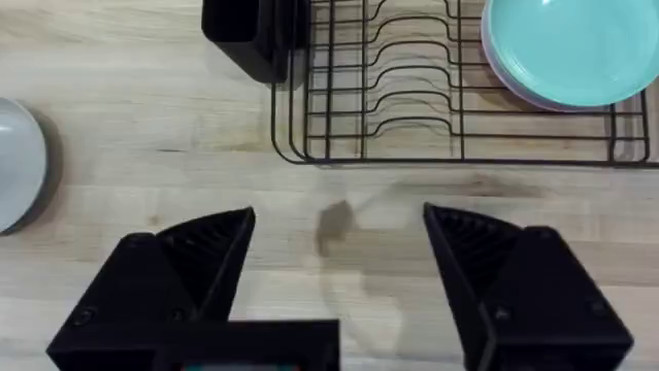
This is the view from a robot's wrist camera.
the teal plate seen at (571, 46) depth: 38 centimeters
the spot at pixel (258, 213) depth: 44 centimeters
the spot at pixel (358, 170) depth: 43 centimeters
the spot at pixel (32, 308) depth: 45 centimeters
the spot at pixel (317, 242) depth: 43 centimeters
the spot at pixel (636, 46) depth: 36 centimeters
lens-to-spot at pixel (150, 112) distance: 46 centimeters
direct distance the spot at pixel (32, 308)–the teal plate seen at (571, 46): 67 centimeters
